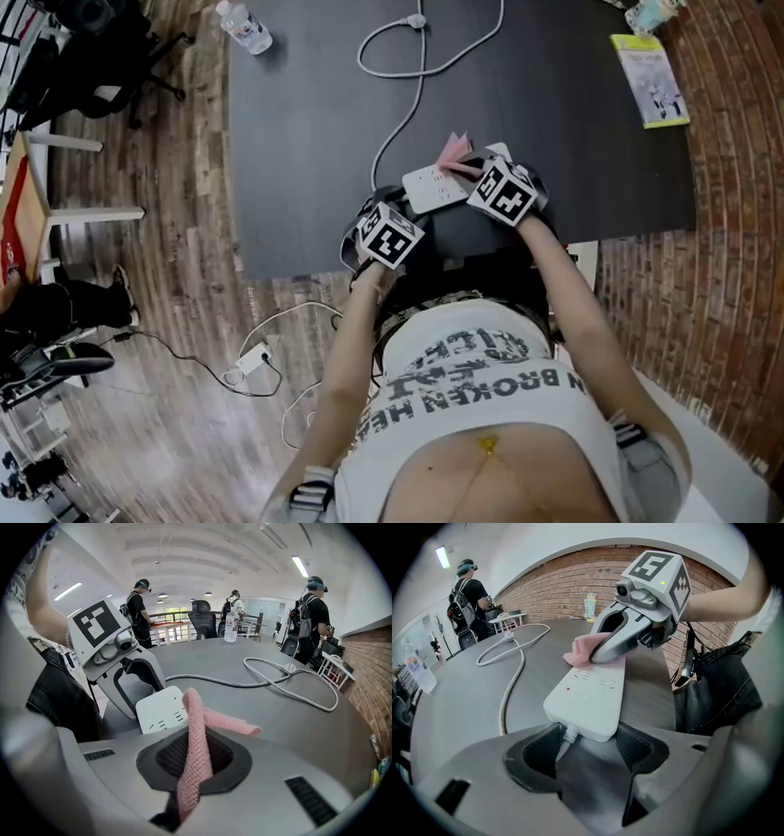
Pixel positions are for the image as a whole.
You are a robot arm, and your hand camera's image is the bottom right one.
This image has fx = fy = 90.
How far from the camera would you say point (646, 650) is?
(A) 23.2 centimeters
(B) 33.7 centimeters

B

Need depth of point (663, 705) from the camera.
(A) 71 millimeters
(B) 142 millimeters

B

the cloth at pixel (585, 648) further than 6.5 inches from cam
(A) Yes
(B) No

B

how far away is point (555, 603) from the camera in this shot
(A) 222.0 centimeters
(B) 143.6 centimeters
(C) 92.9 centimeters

C

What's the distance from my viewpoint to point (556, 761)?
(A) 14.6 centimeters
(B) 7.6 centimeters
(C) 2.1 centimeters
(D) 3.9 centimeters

B

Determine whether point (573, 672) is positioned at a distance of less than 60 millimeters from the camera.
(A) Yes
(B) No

B

